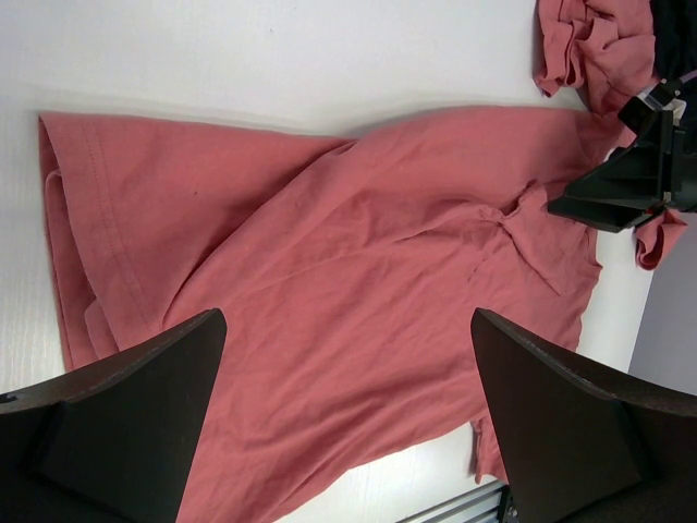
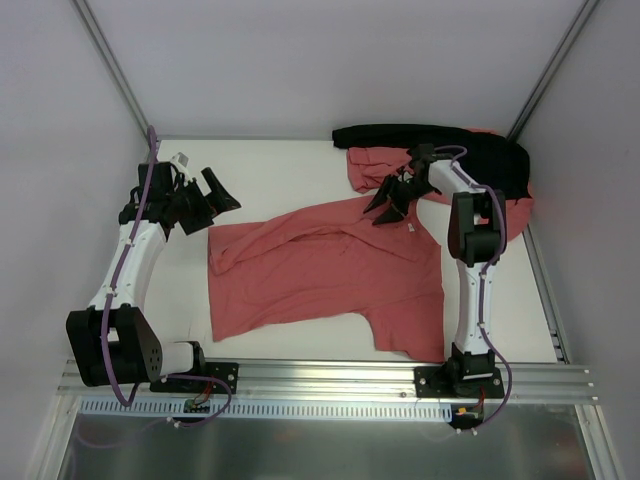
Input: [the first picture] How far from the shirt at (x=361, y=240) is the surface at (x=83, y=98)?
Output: 21.1 centimeters.
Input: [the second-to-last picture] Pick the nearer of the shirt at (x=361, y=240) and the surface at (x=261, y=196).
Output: The surface at (x=261, y=196).
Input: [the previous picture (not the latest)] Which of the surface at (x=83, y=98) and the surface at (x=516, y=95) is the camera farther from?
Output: The surface at (x=516, y=95).
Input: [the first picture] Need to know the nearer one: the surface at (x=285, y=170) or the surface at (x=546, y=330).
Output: The surface at (x=285, y=170).
